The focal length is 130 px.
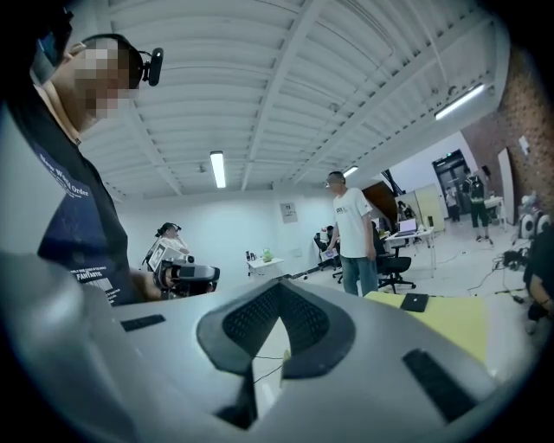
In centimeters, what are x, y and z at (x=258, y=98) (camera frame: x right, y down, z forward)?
(-26.1, -155.3, 132.7)

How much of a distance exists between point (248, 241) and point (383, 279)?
119.70 inches

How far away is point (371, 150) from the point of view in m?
2.827

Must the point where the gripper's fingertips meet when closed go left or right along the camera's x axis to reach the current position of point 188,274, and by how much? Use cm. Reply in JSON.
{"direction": "left", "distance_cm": 14.8}

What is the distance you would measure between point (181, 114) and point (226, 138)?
0.801 m

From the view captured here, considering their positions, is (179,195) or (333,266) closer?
(179,195)

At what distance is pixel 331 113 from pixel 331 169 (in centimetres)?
209.6

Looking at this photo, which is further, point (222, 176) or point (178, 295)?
point (222, 176)

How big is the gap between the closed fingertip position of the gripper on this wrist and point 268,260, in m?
2.706

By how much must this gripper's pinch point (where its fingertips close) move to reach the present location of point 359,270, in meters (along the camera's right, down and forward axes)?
(0.856, 0.492, 1.088)

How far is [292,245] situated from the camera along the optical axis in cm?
365.6

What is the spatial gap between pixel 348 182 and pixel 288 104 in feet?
12.127

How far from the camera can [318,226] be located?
4.105 m

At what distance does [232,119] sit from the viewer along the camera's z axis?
5.191 ft

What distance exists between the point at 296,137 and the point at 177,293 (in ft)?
8.779

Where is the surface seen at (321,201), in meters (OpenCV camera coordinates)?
(1.478, -0.596, 4.365)

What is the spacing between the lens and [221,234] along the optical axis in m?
3.196

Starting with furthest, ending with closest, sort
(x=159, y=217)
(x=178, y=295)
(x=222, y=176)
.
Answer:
(x=159, y=217) > (x=222, y=176) > (x=178, y=295)

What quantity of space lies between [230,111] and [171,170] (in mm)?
1861

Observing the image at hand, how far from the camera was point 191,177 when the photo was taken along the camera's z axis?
2.763m

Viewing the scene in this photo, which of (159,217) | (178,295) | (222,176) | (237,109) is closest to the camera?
(178,295)

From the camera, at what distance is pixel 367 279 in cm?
111.6

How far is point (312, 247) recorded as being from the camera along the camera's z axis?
12.707ft

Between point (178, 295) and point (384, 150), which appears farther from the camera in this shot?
point (384, 150)

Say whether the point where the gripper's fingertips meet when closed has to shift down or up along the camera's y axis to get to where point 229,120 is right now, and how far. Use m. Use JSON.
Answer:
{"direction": "up", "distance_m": 1.482}

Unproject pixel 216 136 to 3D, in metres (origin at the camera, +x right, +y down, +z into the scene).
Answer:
(-1.005, -1.339, 1.813)

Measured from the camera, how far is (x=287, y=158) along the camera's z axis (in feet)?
9.462
